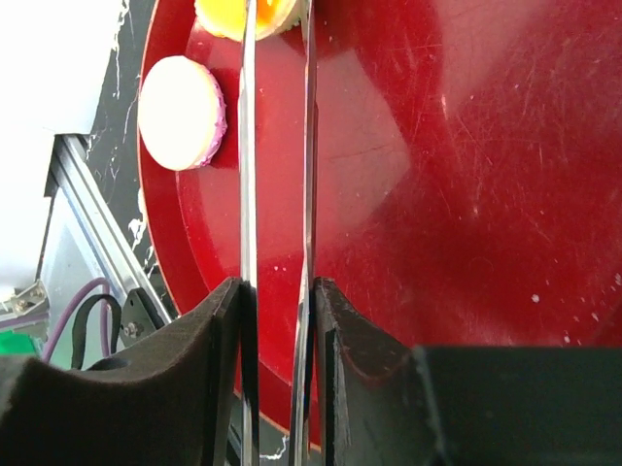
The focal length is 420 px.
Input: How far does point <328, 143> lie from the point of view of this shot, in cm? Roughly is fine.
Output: 22
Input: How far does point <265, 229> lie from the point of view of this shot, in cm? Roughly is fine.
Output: 25
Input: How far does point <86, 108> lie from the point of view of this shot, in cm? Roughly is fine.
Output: 43
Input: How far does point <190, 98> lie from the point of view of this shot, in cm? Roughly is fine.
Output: 25
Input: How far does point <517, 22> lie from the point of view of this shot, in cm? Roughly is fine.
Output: 15
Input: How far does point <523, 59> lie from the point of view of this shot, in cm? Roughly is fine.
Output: 15
